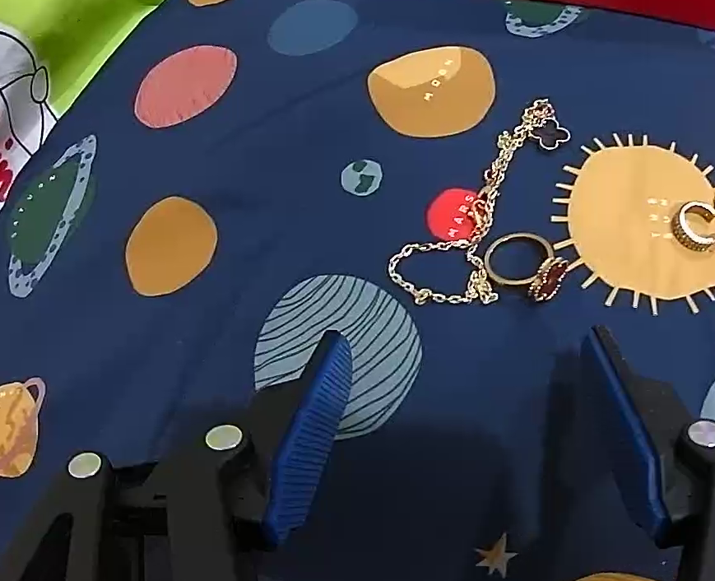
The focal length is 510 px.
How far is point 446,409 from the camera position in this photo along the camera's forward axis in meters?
0.13

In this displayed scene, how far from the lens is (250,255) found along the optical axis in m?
0.16

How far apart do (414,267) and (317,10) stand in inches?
5.53

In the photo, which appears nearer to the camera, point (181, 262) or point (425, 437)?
point (425, 437)

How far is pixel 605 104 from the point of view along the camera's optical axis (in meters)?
0.17

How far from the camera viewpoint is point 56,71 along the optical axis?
21.3cm

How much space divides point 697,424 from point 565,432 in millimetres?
54

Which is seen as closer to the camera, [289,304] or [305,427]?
[305,427]

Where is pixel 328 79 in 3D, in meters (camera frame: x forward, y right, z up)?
(0.187, -0.013, 0.082)

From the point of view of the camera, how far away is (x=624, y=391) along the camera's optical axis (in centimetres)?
8.7

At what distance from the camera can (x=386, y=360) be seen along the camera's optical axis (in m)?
0.14

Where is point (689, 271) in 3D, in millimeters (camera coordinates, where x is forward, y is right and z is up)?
(134, 103, 3)

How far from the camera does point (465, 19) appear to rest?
19.3 cm

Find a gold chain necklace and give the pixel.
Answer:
(476,217)

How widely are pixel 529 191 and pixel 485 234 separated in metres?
0.02

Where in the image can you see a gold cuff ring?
(696, 225)

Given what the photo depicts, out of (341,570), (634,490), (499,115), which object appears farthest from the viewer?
(499,115)

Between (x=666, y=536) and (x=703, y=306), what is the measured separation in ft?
0.32

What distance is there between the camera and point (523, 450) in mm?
123
